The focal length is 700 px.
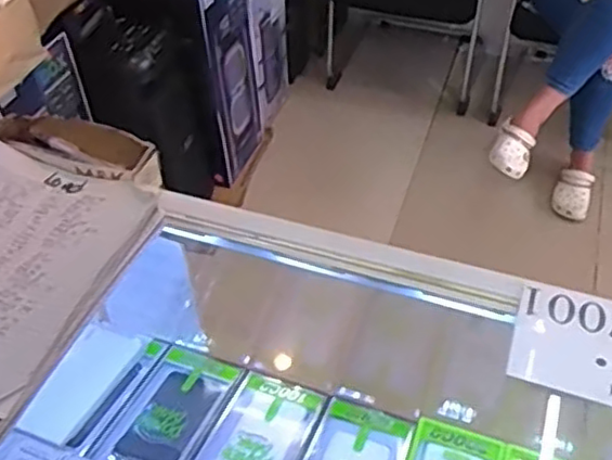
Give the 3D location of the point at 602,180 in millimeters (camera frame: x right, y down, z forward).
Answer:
(964, -161, 2269)

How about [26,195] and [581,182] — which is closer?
[26,195]

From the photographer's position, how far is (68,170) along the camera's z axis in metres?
0.683

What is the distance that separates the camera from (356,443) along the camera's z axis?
807 millimetres

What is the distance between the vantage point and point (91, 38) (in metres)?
1.821

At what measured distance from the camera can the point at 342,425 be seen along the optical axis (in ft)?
2.703

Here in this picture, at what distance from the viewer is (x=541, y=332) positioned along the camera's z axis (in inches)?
23.06

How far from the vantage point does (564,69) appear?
1.903 m

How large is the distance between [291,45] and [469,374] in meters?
2.076

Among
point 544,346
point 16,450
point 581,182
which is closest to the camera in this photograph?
point 544,346

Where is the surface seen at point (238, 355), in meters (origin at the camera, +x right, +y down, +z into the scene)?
(-0.087, 0.162, 0.915)

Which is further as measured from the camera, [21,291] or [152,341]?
[152,341]

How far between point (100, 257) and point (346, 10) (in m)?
2.438

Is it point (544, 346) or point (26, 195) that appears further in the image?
point (26, 195)

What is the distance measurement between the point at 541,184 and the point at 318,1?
3.636 ft

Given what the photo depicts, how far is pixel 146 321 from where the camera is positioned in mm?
927

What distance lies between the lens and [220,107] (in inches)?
82.01

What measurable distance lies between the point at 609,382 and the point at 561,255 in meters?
1.584

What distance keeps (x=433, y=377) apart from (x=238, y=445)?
0.247 m

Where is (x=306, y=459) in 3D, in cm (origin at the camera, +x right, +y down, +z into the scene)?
(0.0, 25.7, 79.5)

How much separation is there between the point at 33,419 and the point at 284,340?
31.1 cm

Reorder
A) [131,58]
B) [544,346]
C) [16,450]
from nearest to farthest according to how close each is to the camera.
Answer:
[544,346] → [16,450] → [131,58]

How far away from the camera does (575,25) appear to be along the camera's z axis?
1967 mm
